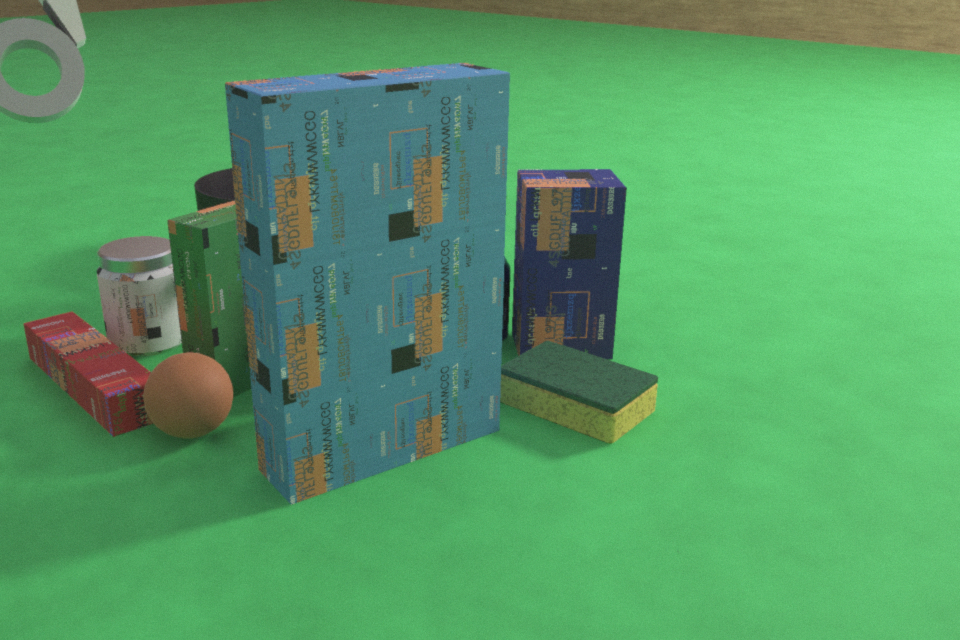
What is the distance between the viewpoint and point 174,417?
69.7 cm

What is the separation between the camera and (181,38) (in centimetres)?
313.9

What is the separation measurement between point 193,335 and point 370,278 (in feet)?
0.732

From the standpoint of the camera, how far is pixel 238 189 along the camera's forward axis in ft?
1.969

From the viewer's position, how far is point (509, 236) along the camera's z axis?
1219 millimetres

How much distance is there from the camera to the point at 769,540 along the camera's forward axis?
0.623 m

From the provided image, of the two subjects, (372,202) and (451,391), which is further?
(451,391)

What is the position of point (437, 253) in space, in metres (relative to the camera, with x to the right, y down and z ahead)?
(-0.030, -0.047, 0.654)

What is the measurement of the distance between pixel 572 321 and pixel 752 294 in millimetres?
287

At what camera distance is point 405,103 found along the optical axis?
59.8 centimetres

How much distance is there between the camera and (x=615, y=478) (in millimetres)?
690

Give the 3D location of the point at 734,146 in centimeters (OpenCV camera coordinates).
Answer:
(47.7, -32.6, 174.5)

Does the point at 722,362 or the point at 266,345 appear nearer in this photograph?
the point at 266,345

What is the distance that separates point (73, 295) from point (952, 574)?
0.866 metres

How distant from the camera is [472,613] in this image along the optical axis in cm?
55.2

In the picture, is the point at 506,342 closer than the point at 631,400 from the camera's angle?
No

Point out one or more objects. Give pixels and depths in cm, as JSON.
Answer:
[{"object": "sponge", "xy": [578, 390], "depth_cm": 74.6}, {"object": "jar", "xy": [139, 295], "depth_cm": 83.8}]

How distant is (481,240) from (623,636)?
288 mm
